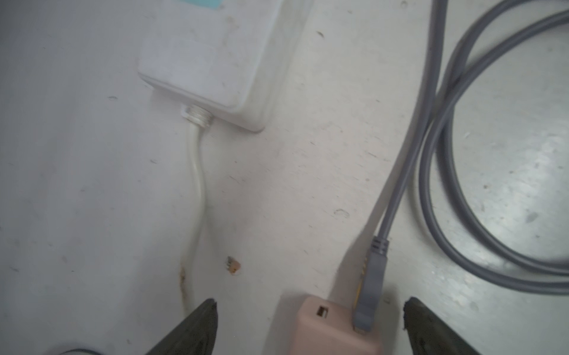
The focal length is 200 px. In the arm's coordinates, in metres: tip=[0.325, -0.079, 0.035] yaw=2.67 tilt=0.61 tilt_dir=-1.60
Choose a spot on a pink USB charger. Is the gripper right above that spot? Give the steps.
Pink USB charger: at (327, 332)
Going straight down, the gripper lands at: (313, 286)
Gap right in the picture ≈ 0.011 m
Gap up in the picture ≈ -0.011 m
Picture right, in the arm's axes = (cos(yaw), sin(yaw)) = (cos(2.67), sin(2.67)) = (-0.891, 0.454)
Picture up, in the arm's axes = (-sin(yaw), cos(yaw)) = (-0.454, -0.891)
Move = gap right * picture right + gap up * picture up = 0.011 * (-0.891, 0.454) + (-0.011) * (-0.454, -0.891) = (-0.005, 0.015) m
Goal = tip + move = (0.325, -0.079) + (-0.005, 0.015) = (0.320, -0.064) m
Length of the move = sqrt((-0.005)^2 + 0.015^2) = 0.016 m
Lined up (within 0.02 m)? 0.016 < 0.02, so yes
